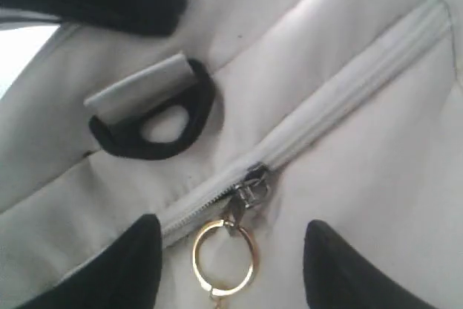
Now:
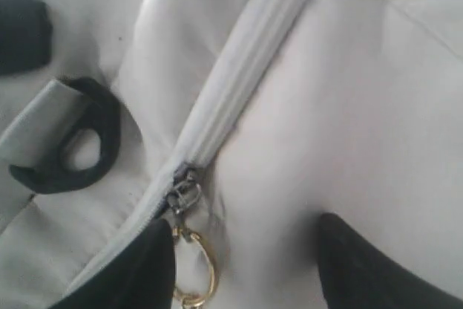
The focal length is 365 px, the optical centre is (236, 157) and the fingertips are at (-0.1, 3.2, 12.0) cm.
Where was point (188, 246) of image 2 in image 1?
[231, 238]
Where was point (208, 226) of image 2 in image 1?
[256, 224]
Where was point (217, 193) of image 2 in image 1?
[276, 197]
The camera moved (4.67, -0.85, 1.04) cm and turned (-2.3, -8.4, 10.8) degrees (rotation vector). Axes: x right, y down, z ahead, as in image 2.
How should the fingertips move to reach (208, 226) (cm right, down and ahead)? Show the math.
Match in image 1: (256, 224)
Lens distortion: small
Without the rotation = (256, 224) rotated by (2.3, 8.4, -10.8) degrees = (321, 200)
Shift in x = 321 - 208 = 113 px
Pixels from centre = 321 - 236 = 85 px
Depth = (focal length * move right - pixels from centre * move ahead) / shift = (365 * 4.67 - 85 * 1.04) / 113 = (1704.55 - 88.4) / 113 = 1616.15 / 113 = 14.3 cm
Right of the camera = (x - centre x) * depth / focal length = (208 - 236) * 14.3 / 365 = -1.1 cm
Down from the camera = (y - centre y) * depth / focal length = (226 - 157) * 14.3 / 365 = 2.7 cm
Offset = (right, down, depth) - fingertips = (-1.1, 2.7, 14.3) - (-0.1, 3.2, 12.0) = (-1.0, -0.5, 2.3) cm
Would closing now pinch that exact spot? no
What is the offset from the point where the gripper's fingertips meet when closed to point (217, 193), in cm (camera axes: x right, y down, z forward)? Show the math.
Match in image 1: (276, 197)
Lens distortion: small
Without the rotation = (276, 197) rotated by (2.3, 8.4, -10.8) degrees = (337, 170)
Shift in x = 337 - 217 = 120 px
Pixels from centre = 337 - 236 = 101 px
Depth = (focal length * move right - pixels from centre * move ahead) / shift = (365 * 4.67 - 101 * 1.04) / 120 = (1704.55 - 105.04) / 120 = 1599.51 / 120 = 13.3 cm
Right of the camera = (x - centre x) * depth / focal length = (217 - 236) * 13.3 / 365 = -0.7 cm
Down from the camera = (y - centre y) * depth / focal length = (193 - 157) * 13.3 / 365 = 1.3 cm
Offset = (right, down, depth) - fingertips = (-0.7, 1.3, 13.3) - (-0.1, 3.2, 12.0) = (-0.6, -1.9, 1.3) cm
Would closing now pinch that exact spot? no
